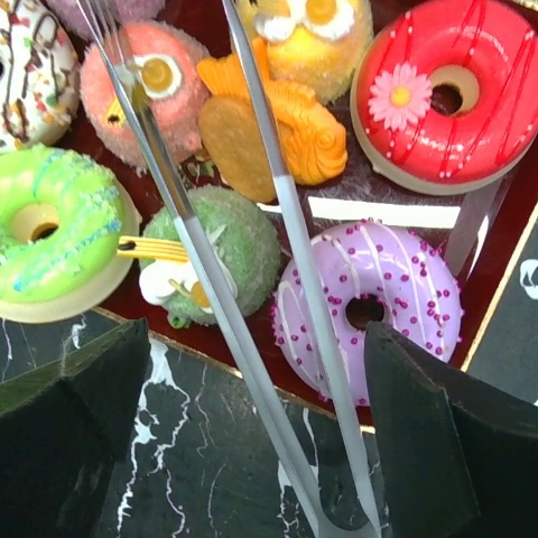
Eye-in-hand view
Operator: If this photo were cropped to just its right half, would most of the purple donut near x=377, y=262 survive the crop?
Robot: Yes
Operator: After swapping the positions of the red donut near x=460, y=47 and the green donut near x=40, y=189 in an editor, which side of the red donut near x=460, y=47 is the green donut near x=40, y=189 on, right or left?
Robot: Right
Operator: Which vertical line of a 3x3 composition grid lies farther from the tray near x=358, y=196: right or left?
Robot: Left
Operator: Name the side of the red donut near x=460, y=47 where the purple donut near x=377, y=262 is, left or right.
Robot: Left
